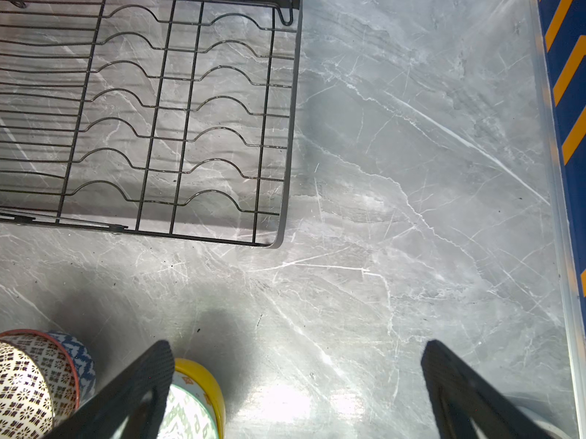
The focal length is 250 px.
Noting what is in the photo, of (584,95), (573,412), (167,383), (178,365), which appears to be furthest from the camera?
(584,95)

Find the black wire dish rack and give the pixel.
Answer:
(290, 125)

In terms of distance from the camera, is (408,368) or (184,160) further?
(184,160)

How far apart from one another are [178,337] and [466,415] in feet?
0.92

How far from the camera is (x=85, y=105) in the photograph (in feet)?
1.04

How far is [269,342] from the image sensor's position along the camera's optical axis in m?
0.28

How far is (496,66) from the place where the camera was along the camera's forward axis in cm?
30.2

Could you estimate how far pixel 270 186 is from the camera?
29.3 centimetres

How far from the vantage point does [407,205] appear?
0.942ft

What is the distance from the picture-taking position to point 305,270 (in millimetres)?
284

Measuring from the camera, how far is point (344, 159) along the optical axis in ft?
0.97

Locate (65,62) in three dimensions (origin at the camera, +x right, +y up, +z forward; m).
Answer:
(-0.295, 0.192, 0.325)

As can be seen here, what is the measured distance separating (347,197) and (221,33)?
0.25 m

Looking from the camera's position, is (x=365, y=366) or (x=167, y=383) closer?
(x=167, y=383)

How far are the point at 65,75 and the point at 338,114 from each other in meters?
0.35

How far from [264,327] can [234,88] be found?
27.0 cm

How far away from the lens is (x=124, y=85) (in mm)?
316

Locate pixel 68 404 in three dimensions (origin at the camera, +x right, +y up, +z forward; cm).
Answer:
(-18.8, -14.6, 21.8)
